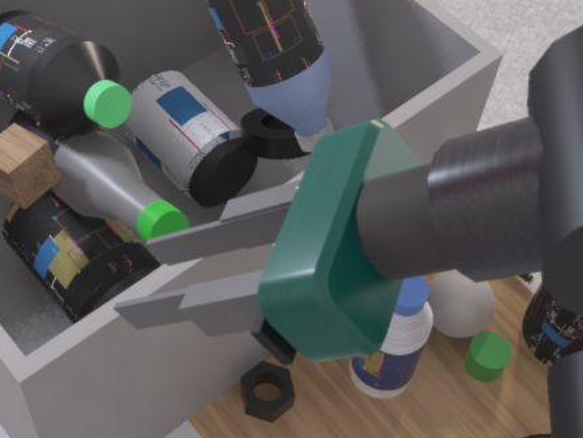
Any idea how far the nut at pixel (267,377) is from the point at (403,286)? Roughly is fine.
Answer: 15 centimetres
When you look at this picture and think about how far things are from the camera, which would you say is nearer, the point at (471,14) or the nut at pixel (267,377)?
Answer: the nut at pixel (267,377)
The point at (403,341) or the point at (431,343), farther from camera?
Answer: the point at (431,343)
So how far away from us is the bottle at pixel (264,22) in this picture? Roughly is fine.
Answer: 70 centimetres
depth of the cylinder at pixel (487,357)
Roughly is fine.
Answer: 79 centimetres
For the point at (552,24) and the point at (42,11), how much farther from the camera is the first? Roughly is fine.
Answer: 126 centimetres
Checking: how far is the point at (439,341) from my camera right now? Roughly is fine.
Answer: 82 centimetres
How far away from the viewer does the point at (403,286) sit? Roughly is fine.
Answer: 70 centimetres
